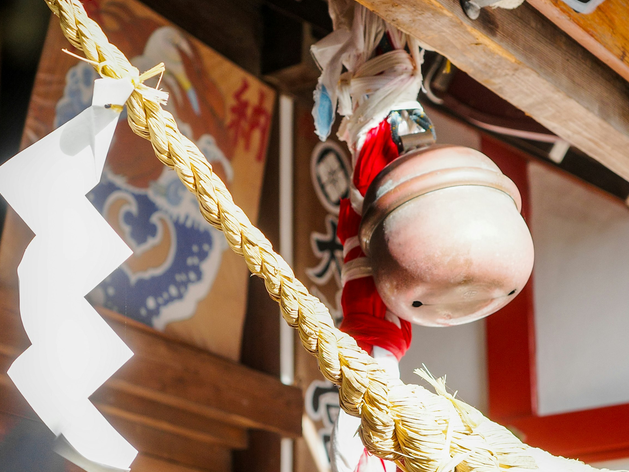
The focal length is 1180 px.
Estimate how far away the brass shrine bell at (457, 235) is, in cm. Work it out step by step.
Endpoints: (447, 145), (447, 326)
Actual size ≈ 30.2 cm
Size in the image = 326 - 145 = 181 px
Distance from the camera = focal length · actual size / size in the image = 1180 · 30.2 / 181 = 196.9 cm
